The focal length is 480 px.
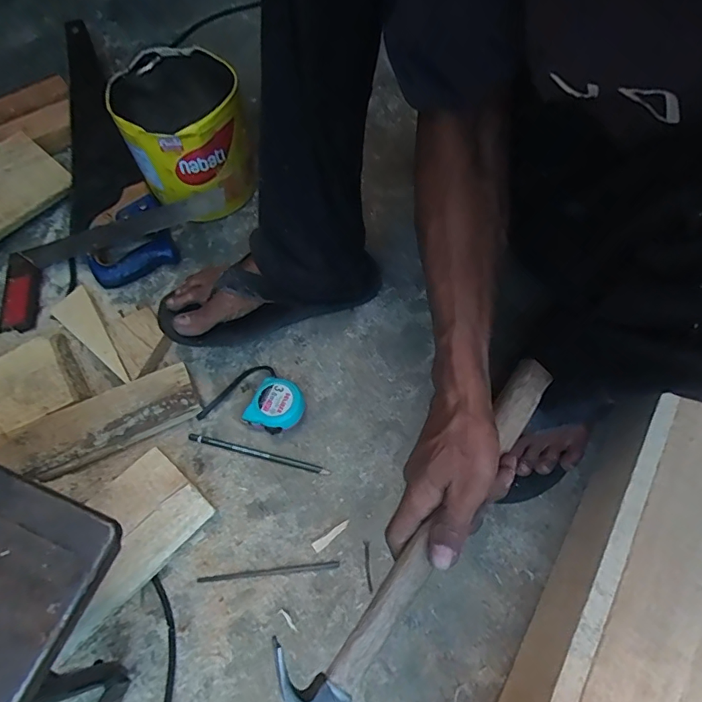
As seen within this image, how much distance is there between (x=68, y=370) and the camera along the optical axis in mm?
546

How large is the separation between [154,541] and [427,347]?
1.198ft

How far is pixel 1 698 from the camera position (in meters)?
0.233

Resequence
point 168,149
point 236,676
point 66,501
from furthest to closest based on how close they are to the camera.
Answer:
point 168,149 > point 236,676 > point 66,501

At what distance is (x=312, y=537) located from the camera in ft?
1.630

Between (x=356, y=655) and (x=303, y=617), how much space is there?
150 millimetres

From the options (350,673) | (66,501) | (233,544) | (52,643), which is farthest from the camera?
(233,544)

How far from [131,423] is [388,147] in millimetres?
538

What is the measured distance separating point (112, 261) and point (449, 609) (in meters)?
0.568

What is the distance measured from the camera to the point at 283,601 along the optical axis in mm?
470

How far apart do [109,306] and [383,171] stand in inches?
16.79

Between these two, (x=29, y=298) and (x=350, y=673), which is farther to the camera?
(x=29, y=298)

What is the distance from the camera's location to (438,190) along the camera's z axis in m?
0.360

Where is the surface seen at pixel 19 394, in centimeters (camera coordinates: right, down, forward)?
(-36.1, 4.7, 52.0)

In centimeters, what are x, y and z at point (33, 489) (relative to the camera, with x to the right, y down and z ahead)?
(-18.4, 8.1, 27.8)

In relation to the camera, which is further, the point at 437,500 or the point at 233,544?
the point at 233,544

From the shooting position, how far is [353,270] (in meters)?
0.550

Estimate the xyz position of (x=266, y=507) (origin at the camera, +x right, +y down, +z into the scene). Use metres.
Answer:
(-0.091, 0.166, 0.510)

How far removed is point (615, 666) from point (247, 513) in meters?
0.348

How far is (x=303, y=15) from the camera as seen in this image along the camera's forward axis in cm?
35.9

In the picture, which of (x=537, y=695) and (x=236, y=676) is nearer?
(x=537, y=695)

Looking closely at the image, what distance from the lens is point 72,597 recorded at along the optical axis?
254 mm

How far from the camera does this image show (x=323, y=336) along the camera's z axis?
59.9 cm
